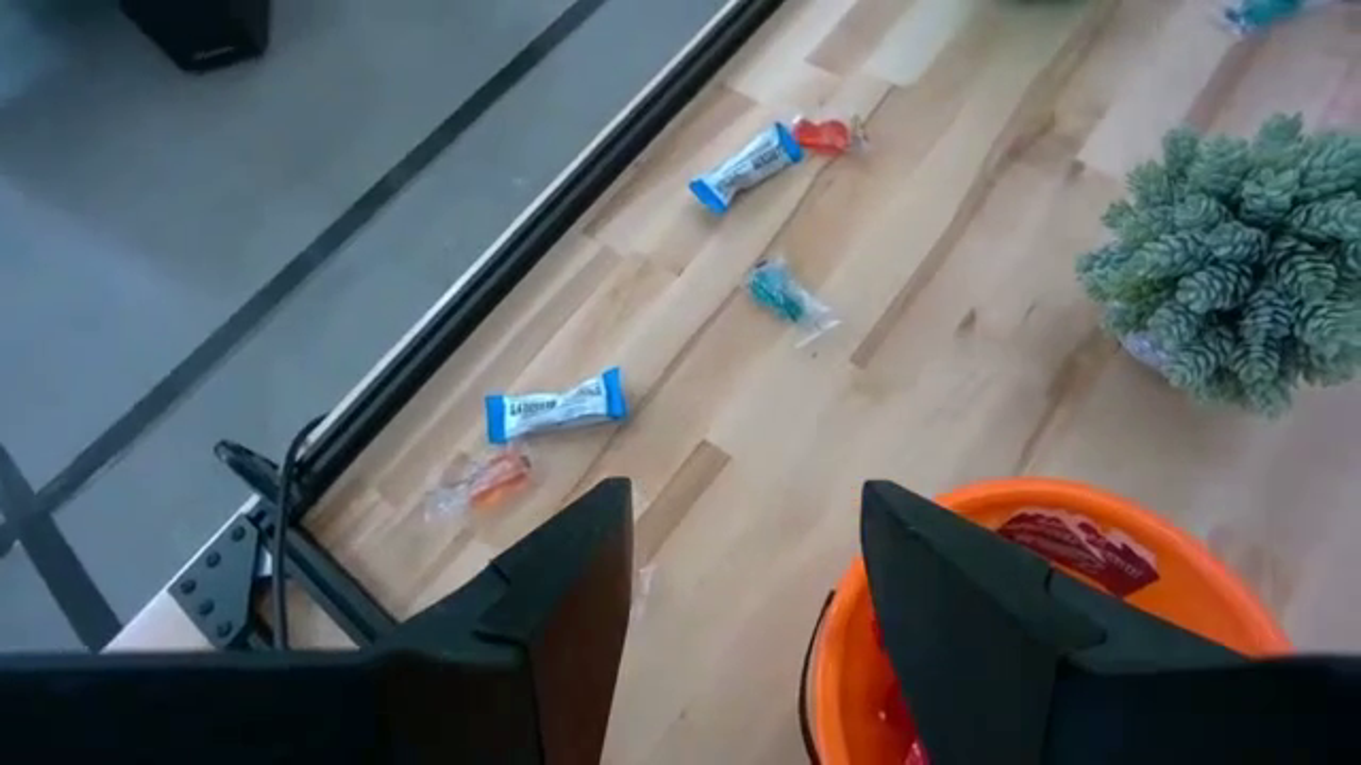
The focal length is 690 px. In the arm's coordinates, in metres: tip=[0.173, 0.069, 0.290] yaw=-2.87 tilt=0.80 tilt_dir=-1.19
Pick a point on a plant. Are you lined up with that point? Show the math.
Plant: pixel (1221, 279)
Spot straight below the gripper: (767, 655)
Gap right in the image ≈ 0.217 m
Gap up in the image ≈ 0.149 m
Image right, in the arm's axes = (cos(yaw), sin(yaw)) = (cos(-2.87), sin(-2.87)) = (-0.963, -0.268)
Image up, in the arm's axes = (-sin(yaw), cos(yaw)) = (0.268, -0.963)
Move = gap right · image right + gap up · image up = 0.217 · (-0.963, -0.268) + 0.149 · (0.268, -0.963) = (-0.169, -0.202) m
New position = tip + move = (0.173, 0.069) + (-0.169, -0.202) = (0.004, -0.133) m
Length of the move = √((-0.169)² + (-0.202)²) = 0.263 m
Lined up (within 0.02 m)? 0.263 ≥ 0.02, so no
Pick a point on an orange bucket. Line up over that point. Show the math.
Orange bucket: pixel (1198, 596)
Spot straight below the gripper: (767, 655)
Gap right in the image ≈ 0.164 m
Gap up in the image ≈ 0.009 m
Image right, in the arm's axes = (cos(yaw), sin(yaw)) = (cos(-2.87), sin(-2.87)) = (-0.963, -0.268)
Image up, in the arm's axes = (-sin(yaw), cos(yaw)) = (0.268, -0.963)
Move = gap right · image right + gap up · image up = 0.164 · (-0.963, -0.268) + 0.009 · (0.268, -0.963) = (-0.156, -0.053) m
New position = tip + move = (0.173, 0.069) + (-0.156, -0.053) = (0.017, 0.016) m
Length of the move = √((-0.156)² + (-0.053)²) = 0.165 m
Lined up before the move (within 0.02 m)? 0.165 ≥ 0.02, so no
